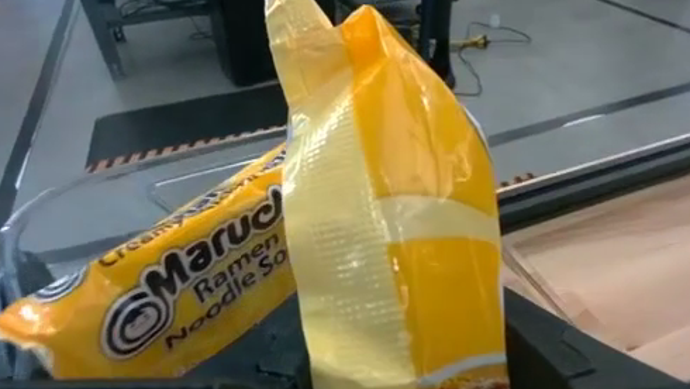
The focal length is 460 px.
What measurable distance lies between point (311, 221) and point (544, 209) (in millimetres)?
268

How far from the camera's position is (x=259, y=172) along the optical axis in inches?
6.73

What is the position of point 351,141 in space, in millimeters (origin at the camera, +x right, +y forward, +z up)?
(1, 73, 8)

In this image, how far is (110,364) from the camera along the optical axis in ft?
0.48

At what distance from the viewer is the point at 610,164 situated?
1.042 ft

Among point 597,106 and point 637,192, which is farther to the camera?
point 597,106

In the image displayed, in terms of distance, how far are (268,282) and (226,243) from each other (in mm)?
25

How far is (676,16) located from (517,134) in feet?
6.23

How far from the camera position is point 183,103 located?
2165mm

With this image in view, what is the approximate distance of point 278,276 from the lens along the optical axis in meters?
0.18

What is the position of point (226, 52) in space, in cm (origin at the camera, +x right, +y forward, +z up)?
(-57.7, 224.4, 68.7)

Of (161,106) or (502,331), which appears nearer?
(502,331)

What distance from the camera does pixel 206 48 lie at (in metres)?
2.69

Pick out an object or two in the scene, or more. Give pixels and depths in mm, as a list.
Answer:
- yellow Maruchan packet (396, 231): 68 mm

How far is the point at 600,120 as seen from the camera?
6.371 ft

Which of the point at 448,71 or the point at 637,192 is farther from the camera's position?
the point at 448,71

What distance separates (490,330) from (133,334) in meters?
0.12

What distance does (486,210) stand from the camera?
74mm
